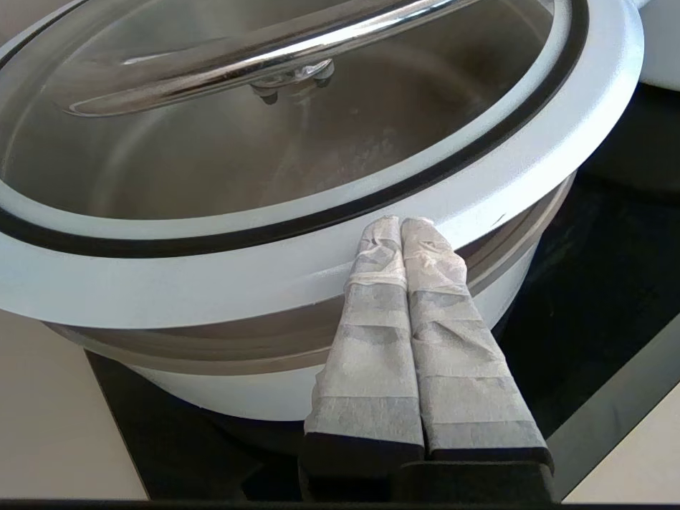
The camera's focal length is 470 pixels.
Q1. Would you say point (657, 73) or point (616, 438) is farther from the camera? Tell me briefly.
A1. Between point (616, 438) and point (657, 73), the one that lies farther from the camera is point (657, 73).

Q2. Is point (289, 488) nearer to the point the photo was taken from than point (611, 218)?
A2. yes

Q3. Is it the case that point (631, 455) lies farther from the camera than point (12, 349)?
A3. no

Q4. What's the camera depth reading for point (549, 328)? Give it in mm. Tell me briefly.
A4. From where the picture was taken, point (549, 328) is about 282 millimeters away.

